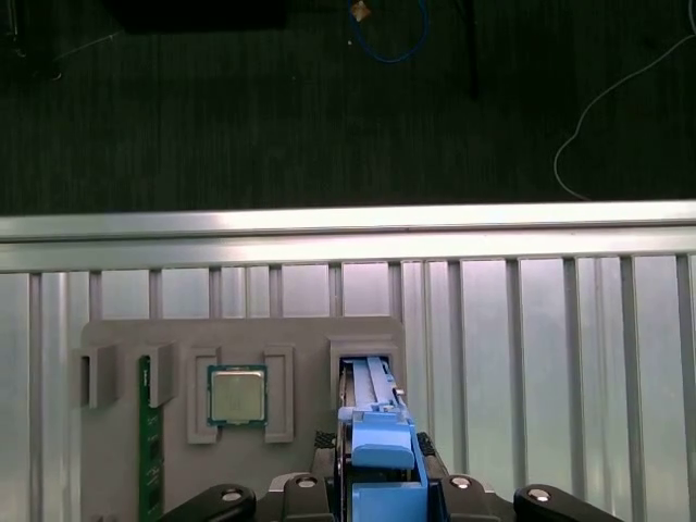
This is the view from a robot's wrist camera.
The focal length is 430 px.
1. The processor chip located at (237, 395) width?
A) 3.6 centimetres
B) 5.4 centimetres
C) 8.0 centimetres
A) 3.6 centimetres
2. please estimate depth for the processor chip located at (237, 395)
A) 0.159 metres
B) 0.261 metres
B) 0.261 metres
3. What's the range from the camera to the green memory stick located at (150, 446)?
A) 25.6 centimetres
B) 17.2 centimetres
A) 25.6 centimetres
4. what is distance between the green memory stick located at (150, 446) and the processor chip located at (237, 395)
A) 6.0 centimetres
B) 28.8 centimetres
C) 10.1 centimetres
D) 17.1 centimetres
A) 6.0 centimetres
